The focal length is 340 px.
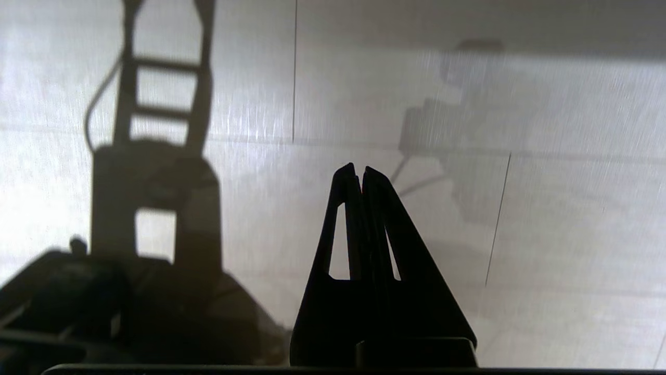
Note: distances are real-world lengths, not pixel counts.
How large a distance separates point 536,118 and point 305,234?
337 mm

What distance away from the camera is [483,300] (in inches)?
19.19

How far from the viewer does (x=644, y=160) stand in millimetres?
430

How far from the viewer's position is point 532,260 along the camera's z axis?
469 millimetres

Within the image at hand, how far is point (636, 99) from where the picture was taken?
0.410 m

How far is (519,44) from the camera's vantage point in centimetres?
39.9

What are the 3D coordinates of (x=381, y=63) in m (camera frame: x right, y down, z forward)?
(0.057, -0.154, 0.411)

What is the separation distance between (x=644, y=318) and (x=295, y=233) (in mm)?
526

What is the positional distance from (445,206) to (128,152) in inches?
17.12

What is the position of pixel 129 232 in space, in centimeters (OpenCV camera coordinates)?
(-29.7, 6.3, 47.9)

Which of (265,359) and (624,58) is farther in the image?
(265,359)

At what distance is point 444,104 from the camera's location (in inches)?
16.54

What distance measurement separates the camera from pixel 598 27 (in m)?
0.390

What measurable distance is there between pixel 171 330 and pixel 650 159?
0.719 m

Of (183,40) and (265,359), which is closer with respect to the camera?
(183,40)

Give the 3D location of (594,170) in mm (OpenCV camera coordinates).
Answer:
(342, -25, 435)

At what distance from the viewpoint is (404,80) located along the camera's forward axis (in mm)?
415

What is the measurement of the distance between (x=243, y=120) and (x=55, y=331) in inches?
12.72

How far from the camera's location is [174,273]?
1.621 feet

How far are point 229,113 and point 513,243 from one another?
16.66 inches
